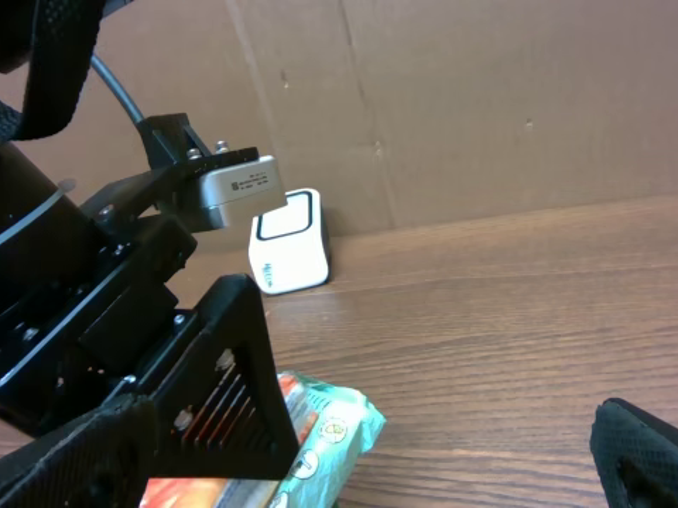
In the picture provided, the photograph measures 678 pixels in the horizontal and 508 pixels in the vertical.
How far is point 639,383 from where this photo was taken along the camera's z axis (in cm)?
29.6

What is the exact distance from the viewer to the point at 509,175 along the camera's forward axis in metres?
0.567

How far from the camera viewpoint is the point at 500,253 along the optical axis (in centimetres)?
50.3

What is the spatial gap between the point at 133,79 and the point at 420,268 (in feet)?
1.602

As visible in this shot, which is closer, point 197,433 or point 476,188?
point 197,433

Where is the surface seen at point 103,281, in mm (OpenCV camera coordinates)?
(-65, 8, 133)

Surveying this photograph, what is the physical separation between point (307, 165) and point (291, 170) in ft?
0.083

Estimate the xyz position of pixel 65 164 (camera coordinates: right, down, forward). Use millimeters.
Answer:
(-451, -149, 794)

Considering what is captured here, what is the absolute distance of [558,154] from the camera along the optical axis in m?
0.537

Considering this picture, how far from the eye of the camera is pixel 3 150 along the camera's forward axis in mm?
139

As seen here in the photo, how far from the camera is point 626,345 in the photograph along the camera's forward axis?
1.078ft

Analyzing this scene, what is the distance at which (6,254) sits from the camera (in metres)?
0.129

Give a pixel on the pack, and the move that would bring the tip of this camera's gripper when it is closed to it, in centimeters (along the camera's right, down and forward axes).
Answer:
(338, 431), offset (-0.8, 4.1, 10.2)

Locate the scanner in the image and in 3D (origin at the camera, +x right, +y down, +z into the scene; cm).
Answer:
[288, 243], at (-5.7, -1.2, 54.2)

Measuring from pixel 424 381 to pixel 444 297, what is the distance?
12.1 centimetres

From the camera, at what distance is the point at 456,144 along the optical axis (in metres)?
0.569

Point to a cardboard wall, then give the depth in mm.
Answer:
(564, 99), 507 mm

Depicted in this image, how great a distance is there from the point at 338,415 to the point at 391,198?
1.510 feet

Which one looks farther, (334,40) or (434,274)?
(334,40)
